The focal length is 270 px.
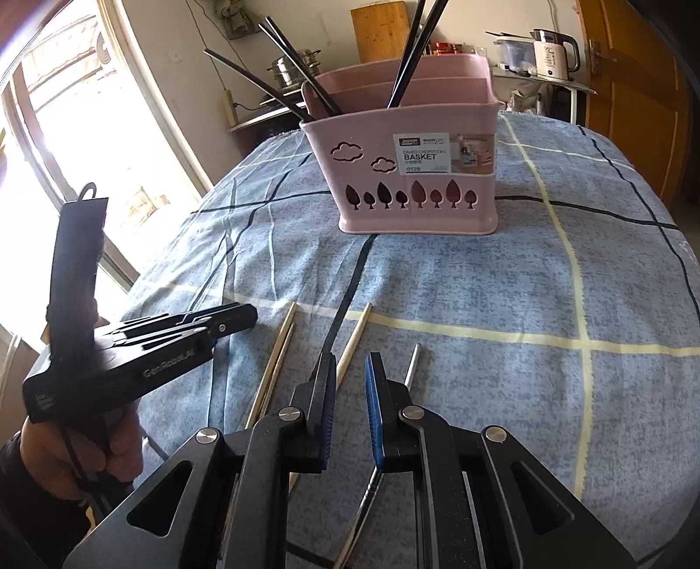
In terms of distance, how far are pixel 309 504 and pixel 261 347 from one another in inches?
4.58

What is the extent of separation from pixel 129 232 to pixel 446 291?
417.8 cm

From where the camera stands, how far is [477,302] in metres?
0.16

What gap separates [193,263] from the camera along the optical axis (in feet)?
0.98

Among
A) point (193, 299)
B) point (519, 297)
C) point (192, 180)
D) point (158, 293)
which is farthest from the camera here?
point (192, 180)

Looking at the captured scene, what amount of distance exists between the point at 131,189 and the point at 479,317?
433.1 cm

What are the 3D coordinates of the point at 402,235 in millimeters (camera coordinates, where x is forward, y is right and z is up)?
(223, 46, 50)

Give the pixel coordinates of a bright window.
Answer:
(65,166)

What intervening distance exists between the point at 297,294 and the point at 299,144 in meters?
0.40

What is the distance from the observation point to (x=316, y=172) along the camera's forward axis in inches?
13.44

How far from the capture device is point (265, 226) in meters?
0.29

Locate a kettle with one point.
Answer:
(553, 52)

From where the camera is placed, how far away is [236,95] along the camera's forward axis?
117.8 centimetres

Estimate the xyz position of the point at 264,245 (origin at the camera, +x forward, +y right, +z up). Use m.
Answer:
(0.266, -0.087, 0.050)

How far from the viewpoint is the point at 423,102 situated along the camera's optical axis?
16.6 centimetres

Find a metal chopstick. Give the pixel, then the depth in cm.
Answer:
(411, 365), 15.1 cm

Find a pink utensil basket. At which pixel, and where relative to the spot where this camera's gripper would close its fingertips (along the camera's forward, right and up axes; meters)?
(416,174), offset (0.054, 0.049, 0.125)

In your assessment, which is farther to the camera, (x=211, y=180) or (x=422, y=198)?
(x=211, y=180)

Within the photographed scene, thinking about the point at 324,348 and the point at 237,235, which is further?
the point at 237,235

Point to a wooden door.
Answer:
(634, 88)

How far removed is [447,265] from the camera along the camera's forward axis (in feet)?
0.62

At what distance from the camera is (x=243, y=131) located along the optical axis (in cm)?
131.5
